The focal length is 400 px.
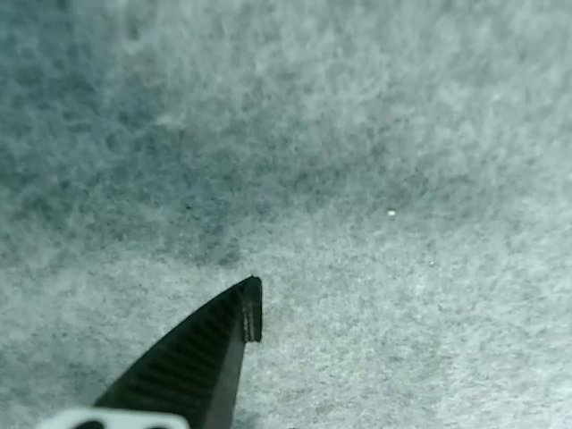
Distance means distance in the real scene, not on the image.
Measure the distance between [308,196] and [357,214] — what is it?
16 millimetres

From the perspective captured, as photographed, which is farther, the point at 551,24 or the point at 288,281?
the point at 288,281

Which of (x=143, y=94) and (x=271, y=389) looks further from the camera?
(x=271, y=389)

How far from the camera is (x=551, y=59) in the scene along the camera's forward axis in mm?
98

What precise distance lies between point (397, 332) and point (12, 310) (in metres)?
0.132

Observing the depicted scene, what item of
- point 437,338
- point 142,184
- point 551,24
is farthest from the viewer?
point 437,338

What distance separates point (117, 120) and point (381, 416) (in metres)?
0.143

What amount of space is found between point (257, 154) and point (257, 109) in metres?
0.012

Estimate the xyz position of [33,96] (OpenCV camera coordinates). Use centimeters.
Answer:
(-6.7, -3.0, 10.3)

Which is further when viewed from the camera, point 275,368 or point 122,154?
point 275,368

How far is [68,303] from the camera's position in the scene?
13.6cm

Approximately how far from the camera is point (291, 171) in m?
0.113

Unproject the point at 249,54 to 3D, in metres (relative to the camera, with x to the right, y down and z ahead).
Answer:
(-0.011, -0.039, 0.098)

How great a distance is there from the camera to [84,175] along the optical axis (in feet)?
0.372

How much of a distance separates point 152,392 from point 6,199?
77 mm

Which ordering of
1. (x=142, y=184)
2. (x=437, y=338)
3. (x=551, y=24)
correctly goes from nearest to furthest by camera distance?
1. (x=551, y=24)
2. (x=142, y=184)
3. (x=437, y=338)

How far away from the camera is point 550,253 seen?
0.125 meters

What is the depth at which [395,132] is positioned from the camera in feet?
0.352

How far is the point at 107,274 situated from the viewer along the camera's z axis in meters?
0.130

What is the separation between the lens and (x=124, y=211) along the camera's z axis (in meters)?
0.119

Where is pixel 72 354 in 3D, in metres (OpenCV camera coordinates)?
(-0.081, 0.051, 0.147)

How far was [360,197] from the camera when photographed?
4.59 inches

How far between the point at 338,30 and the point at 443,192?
0.053 m
